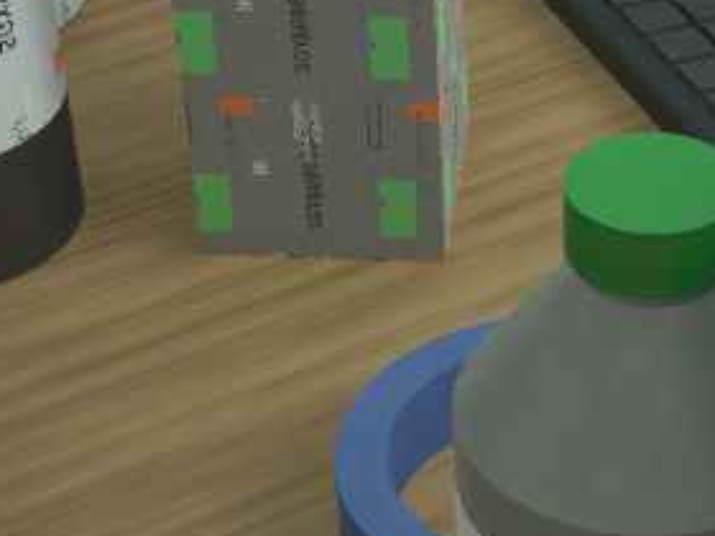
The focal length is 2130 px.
| the spot at (x=346, y=498) camera distance (centimetres) | 48.4 |
| lens-to-bottle at (x=644, y=524) distance (centimetres) | 34.9 |
| farther from camera (the spot at (x=414, y=31) vs the spot at (x=632, y=126)) | spot at (x=632, y=126) |
